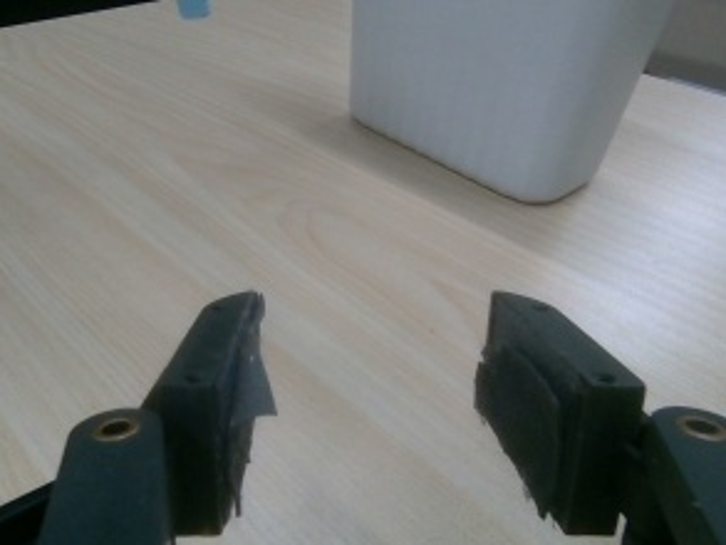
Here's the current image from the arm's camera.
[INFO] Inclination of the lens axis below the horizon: 39°
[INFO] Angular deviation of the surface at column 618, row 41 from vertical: 0°
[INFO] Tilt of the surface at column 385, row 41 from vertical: 2°
